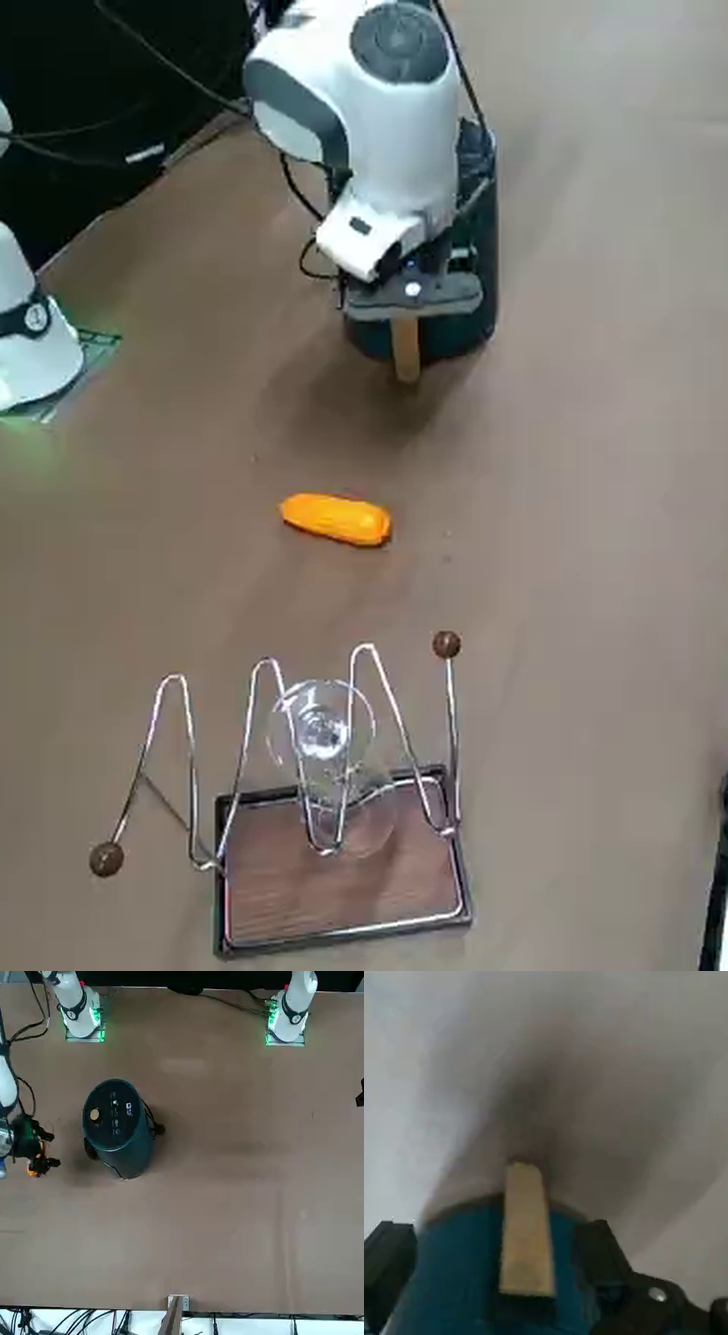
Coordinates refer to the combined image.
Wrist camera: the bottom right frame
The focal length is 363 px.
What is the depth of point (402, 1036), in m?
0.285
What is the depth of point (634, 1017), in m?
0.282
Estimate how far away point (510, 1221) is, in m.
0.273
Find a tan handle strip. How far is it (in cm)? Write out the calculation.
Pixel: (522, 1228)
Edges: (503, 1228), (549, 1230)
Apparent size = √((549 − 503)² + (1230 − 1228)²) = 46 px
Physical size ≈ 3.5 cm
Depth = focal length × physical size / apparent size = 363 × 3.5 / 46 = 27.6 cm
